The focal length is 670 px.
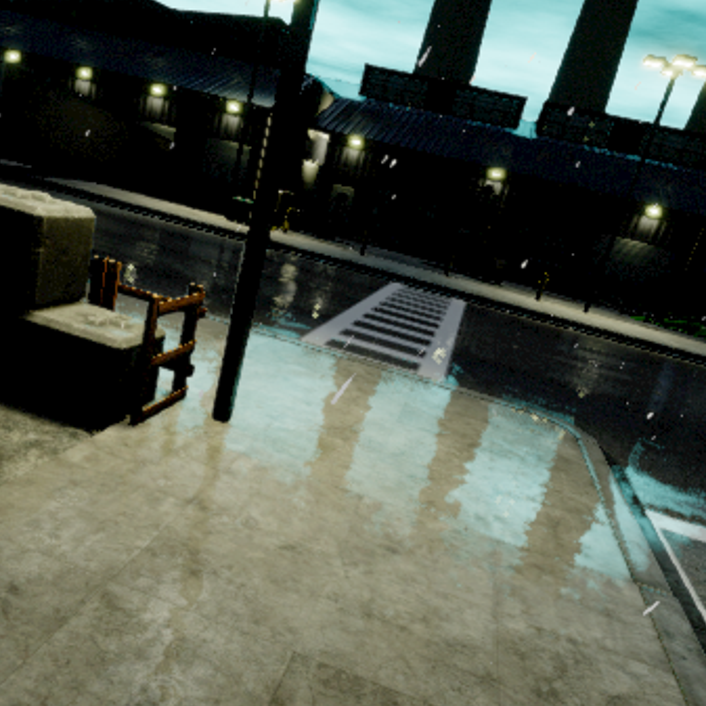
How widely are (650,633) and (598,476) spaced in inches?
138

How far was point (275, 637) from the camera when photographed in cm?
394

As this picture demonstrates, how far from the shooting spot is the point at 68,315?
21.5 feet

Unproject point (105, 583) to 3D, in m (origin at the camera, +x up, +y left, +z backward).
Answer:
(-1.45, 1.56, -3.99)

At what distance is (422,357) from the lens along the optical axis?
14.3 m

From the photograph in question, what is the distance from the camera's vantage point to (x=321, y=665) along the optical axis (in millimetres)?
3822

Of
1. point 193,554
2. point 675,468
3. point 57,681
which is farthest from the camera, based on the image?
point 675,468

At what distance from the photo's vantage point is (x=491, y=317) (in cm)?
2326

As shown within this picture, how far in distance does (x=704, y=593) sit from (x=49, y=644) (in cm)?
621

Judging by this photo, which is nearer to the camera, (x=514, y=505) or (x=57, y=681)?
(x=57, y=681)

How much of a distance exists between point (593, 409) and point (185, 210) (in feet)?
75.3

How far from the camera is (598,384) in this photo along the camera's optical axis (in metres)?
16.3

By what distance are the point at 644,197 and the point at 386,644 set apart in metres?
38.3

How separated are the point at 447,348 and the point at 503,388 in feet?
9.00

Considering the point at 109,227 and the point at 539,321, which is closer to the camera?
the point at 109,227

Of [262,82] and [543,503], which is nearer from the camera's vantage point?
[543,503]

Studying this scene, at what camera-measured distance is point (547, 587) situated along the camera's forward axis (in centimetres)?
549

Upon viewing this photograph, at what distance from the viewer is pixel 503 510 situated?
268 inches

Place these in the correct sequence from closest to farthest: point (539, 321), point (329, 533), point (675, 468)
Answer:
point (329, 533) < point (675, 468) < point (539, 321)

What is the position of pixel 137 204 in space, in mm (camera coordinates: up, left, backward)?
(6203, 9176, -28231)

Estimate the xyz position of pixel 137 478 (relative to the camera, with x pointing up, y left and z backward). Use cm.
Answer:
(-106, 182, -541)

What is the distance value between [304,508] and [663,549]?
4.21m

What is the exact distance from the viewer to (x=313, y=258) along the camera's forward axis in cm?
2666
